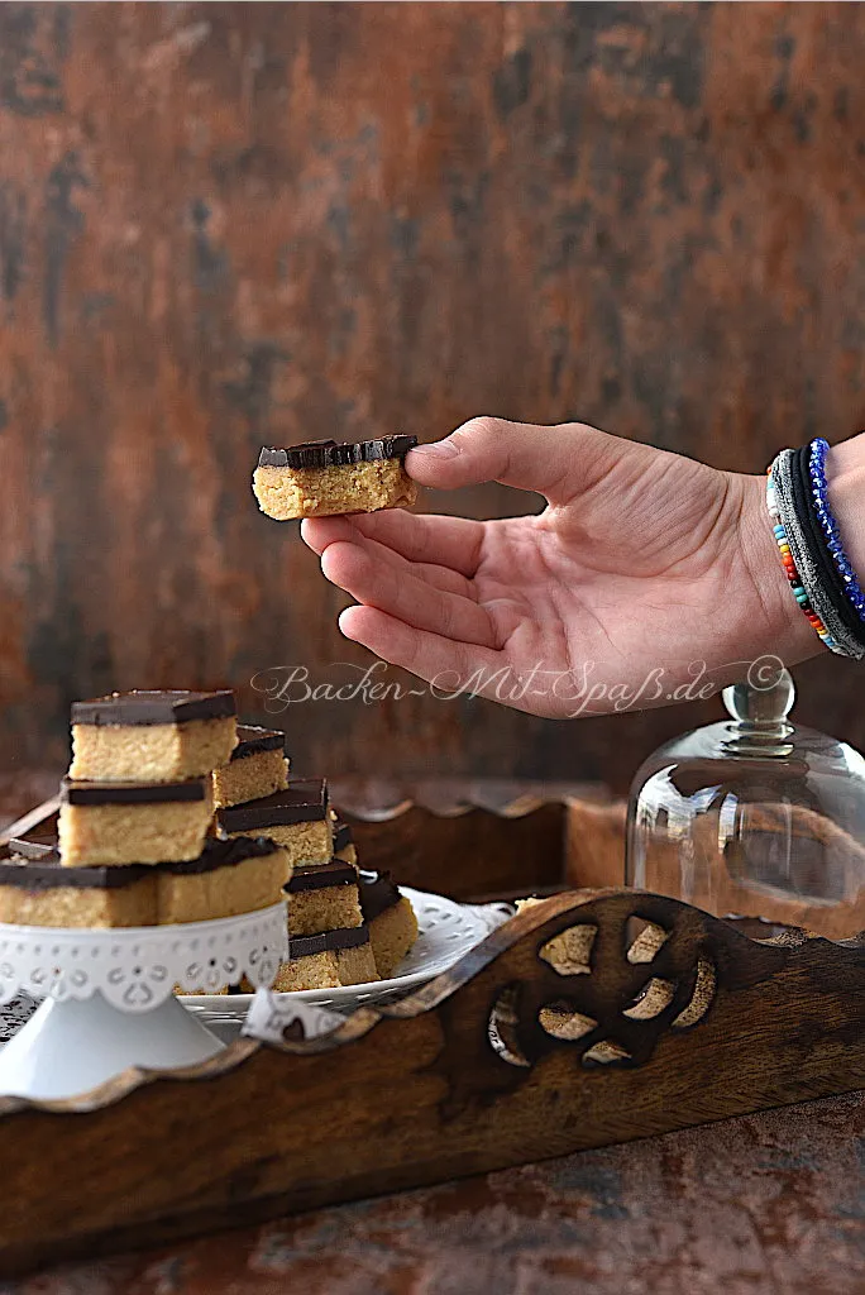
<question>Is the beaded bracelet at 792,564 or pixel 248,856 the nearer one?</question>
<answer>pixel 248,856</answer>
<question>If I'm looking through this camera, how far away is pixel 841,608? Give it in centimeters. Roughly is fine.</question>
<answer>69 centimeters</answer>
<question>Camera-to-pixel 572,856 range? Give it in centimeters. Roughly is fine.</question>
<answer>84 centimeters</answer>
<question>What's the camera depth reading for pixel 144,1028? Give it in centimeters. Roughly is fine.</question>
<answer>55 centimeters</answer>
<question>how far apart the beaded bracelet at 792,564 and pixel 572,856
Give it in centimeters. Roughly is fine.</question>
<answer>19 centimeters</answer>
<question>I want to know how far pixel 248,856 is from pixel 144,1028. Give it in centimeters. Roughly is fine.</question>
<answer>5 centimeters</answer>
